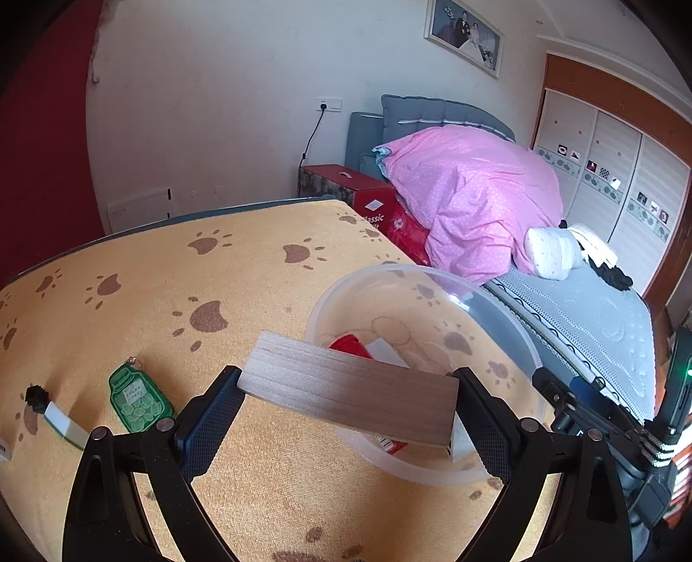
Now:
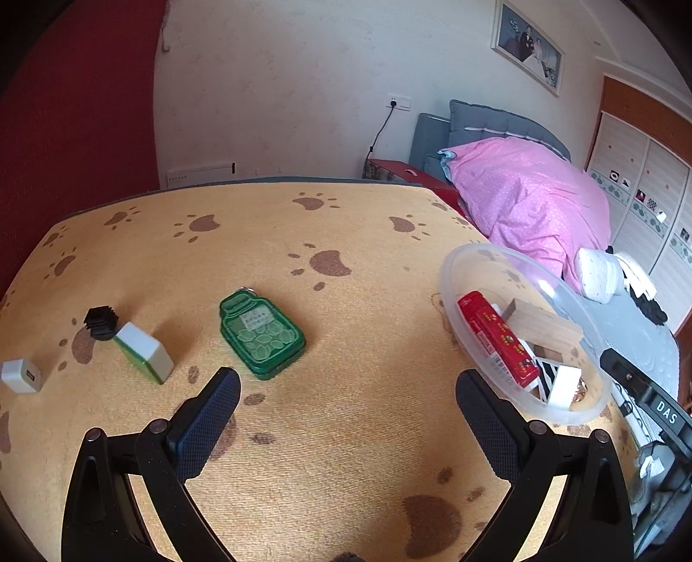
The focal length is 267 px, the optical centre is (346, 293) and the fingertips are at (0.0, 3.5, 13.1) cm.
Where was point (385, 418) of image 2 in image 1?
[249, 481]
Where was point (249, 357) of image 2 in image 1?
[130, 429]
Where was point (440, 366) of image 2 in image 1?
[311, 423]
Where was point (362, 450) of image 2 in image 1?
[230, 509]
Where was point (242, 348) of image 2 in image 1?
[125, 421]
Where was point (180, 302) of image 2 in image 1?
[89, 374]
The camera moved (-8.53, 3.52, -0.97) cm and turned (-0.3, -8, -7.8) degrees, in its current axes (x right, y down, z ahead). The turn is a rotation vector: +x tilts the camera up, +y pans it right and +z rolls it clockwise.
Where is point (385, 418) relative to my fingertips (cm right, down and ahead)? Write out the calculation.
Match in image 1: (249, 481)
Lens distortion: too large to triangulate
Estimated depth ≈ 15.5 cm
Right of the camera ≈ 2.4 cm
Down from the camera ≈ 7.9 cm
Offset = (right, down, depth) - fingertips = (2.4, 7.9, 15.5) - (0.0, 3.5, 13.1) = (2.4, 4.4, 2.4) cm
Between the fingers? no
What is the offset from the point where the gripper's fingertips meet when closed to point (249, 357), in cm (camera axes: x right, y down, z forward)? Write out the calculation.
Match in image 1: (130, 429)
Lens distortion: too large to triangulate
Estimated depth ≈ 15.2 cm
Right of the camera ≈ -5.9 cm
Down from the camera ≈ 3.9 cm
Offset = (right, down, depth) - fingertips = (-5.9, 3.9, 15.2) - (0.0, 3.5, 13.1) = (-5.9, 0.4, 2.1) cm
Between the fingers? no
